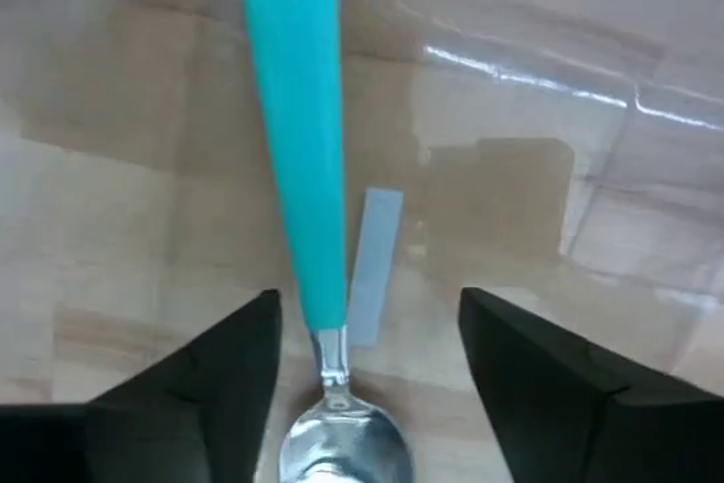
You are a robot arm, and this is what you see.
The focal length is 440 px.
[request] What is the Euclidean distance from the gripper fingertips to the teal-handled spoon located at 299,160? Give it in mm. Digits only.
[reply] 44
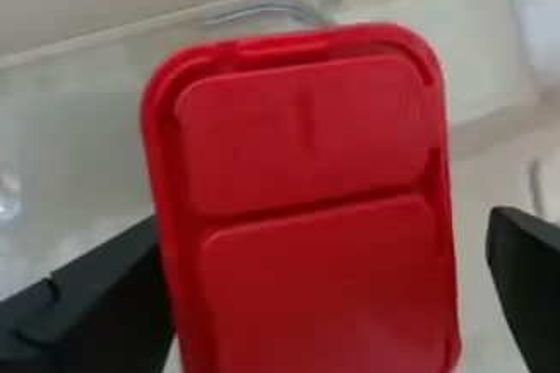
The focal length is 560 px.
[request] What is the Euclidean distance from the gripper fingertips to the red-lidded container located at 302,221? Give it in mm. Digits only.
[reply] 27
